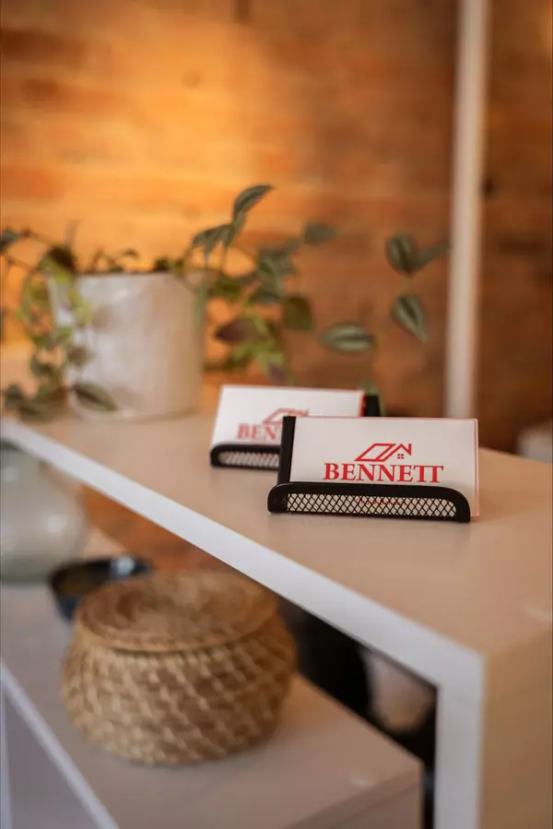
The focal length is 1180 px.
Could you tell me how long the mesh metal card holder located at (361, 495) is in the real world, in millimeters? around 98 millimetres
Along whichever side is longest, how long is the white business card located at (388, 452), in millimeters? around 99 millimetres
What is the true 3D distance from the mesh metal card holder located at (361, 495) to the basket lid located at (175, 610), in millimeters? around 260 millimetres
If I drew a straight line from the white ceramic planter located at (139, 343) to the white business card located at (388, 452), how long would it be, in millimeters? around 303 millimetres
Can u tell how long the basket lid is
I need it in millimeters. around 135 millimetres
